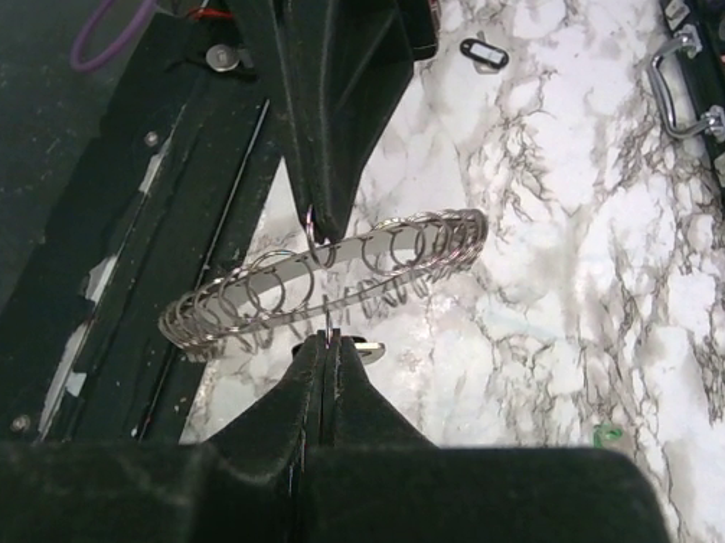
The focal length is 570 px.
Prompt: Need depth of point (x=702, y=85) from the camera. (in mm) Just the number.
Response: 526

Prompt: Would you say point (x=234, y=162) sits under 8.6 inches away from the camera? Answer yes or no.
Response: no

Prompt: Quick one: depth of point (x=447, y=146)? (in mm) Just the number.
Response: 500

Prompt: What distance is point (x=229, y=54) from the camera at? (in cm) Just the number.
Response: 50.7

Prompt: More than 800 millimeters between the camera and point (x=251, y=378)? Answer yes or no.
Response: no

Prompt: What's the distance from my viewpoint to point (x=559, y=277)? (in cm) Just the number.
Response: 46.1

